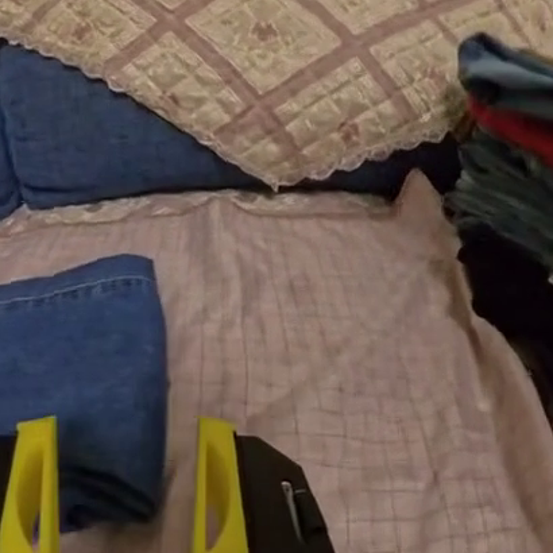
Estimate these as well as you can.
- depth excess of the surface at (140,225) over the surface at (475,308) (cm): 11.4
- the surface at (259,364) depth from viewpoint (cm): 30.7
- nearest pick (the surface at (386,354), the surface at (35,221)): surface at (386,354)
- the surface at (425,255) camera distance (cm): 47.4
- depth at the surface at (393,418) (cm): 28.4
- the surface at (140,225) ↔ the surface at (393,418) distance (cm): 36.8
